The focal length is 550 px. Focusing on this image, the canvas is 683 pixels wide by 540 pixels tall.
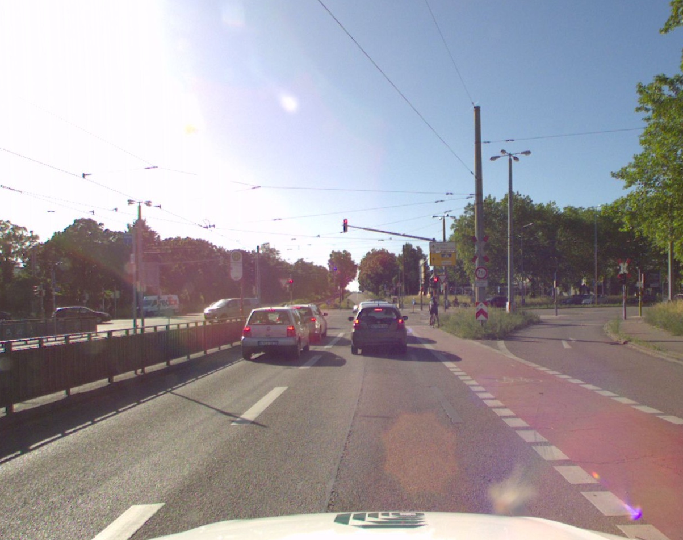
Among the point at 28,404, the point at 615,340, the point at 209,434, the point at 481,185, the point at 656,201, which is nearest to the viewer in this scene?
the point at 209,434

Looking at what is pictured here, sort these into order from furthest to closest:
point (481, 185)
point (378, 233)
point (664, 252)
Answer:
point (378, 233) > point (664, 252) > point (481, 185)

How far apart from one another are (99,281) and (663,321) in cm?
7159

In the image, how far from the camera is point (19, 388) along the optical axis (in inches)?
309

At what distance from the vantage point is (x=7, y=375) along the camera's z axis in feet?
25.0

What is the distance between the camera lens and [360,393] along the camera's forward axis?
908 centimetres

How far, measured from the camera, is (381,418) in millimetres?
7035

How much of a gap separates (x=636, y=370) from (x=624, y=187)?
75.3 ft

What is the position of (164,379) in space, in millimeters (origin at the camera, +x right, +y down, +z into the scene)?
(-3595, 2239, 11388)

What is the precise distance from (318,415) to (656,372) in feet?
26.4

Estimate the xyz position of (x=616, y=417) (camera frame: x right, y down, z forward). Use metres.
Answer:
(3.62, 1.90, 6.92)

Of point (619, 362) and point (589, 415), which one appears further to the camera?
point (619, 362)

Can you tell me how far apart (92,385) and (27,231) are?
7717 centimetres

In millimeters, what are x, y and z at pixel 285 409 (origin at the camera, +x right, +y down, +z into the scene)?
(-783, 2002, 7901)

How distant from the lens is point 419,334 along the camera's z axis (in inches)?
978

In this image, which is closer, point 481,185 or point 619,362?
point 619,362

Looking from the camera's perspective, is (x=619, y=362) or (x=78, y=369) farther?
(x=619, y=362)

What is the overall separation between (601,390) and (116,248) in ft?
245

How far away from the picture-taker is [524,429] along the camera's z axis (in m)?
6.44

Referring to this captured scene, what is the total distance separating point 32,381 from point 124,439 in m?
2.68

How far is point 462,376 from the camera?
11.1 metres

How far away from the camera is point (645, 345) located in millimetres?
16881

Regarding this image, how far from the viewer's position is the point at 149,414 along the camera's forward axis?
7822mm
